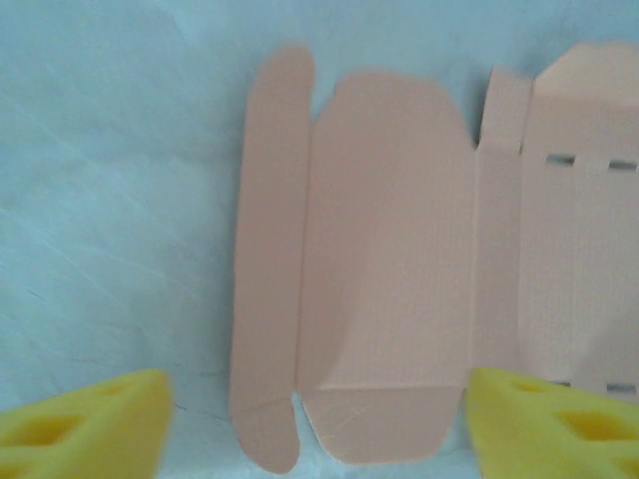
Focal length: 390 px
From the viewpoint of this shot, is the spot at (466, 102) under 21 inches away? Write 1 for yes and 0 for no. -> 1
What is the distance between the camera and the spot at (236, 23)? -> 7.8 inches.
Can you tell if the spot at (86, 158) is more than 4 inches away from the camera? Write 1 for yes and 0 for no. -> 1
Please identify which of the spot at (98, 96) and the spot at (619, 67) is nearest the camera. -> That's the spot at (98, 96).
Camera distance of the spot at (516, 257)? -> Maybe 9.6 inches.
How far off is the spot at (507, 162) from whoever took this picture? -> About 9.7 inches from the camera.
